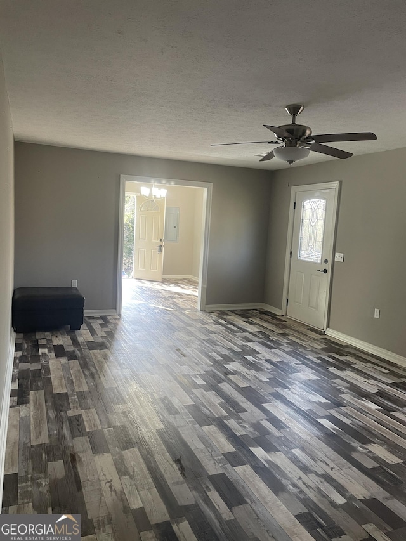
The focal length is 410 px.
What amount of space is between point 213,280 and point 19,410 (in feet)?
14.4

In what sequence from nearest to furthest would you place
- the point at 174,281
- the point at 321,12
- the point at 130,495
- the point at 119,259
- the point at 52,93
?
the point at 321,12 → the point at 130,495 → the point at 52,93 → the point at 119,259 → the point at 174,281

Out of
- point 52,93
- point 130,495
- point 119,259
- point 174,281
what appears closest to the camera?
point 130,495

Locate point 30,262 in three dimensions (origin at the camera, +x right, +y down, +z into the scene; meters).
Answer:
(-2.46, -0.12, 5.81)

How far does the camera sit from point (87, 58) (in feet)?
8.34

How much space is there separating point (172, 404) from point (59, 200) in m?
3.76

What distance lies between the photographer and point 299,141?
3.28 meters

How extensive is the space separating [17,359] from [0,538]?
2.60 meters

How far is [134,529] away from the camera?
78.3 inches

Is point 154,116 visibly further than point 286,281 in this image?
No

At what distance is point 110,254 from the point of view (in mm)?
6281

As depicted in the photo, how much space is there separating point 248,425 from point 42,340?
2.93 m

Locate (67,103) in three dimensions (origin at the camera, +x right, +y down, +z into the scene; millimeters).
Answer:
(-1186, -1460, 3566)

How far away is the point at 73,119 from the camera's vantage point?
413 centimetres

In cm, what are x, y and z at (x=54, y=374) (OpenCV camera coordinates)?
(-141, 99, 388)

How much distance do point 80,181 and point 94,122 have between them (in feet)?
6.39

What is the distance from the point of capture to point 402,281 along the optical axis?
4.75 m

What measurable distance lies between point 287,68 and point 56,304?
4024 millimetres

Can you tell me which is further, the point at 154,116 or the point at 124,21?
the point at 154,116

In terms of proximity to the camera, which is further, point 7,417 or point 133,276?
point 133,276

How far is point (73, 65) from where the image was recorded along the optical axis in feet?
8.77

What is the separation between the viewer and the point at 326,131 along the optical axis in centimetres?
407

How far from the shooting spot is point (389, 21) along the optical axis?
6.17ft
